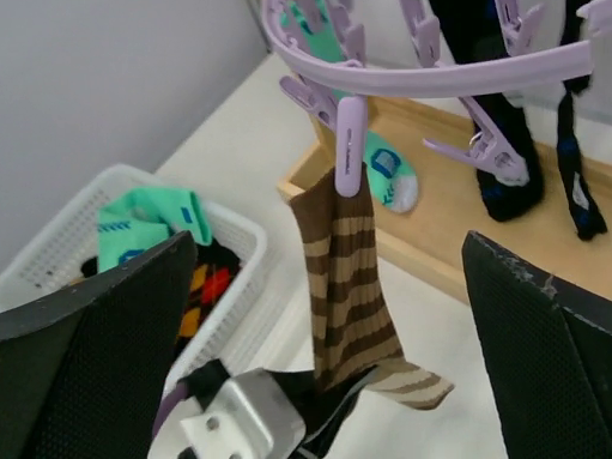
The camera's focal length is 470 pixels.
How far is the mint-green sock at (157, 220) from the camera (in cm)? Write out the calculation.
Real size ≈ 14.5 cm
Endpoints: (98, 235), (201, 209)
Size in the image = sqrt((201 - 98)^2 + (235 - 209)^2) = 106 px
Depth = focal length * real size / size in the image = 470 * 14.5 / 106 = 64.3 cm
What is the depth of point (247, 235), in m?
0.609
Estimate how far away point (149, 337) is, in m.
0.109
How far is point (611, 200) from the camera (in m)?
0.602
